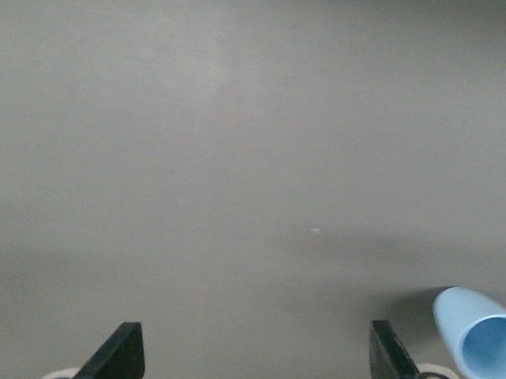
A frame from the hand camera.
| camera-to-cup distance | 420 mm. |
| the cup side-to-side offset from the jaws | Right 211 mm. |
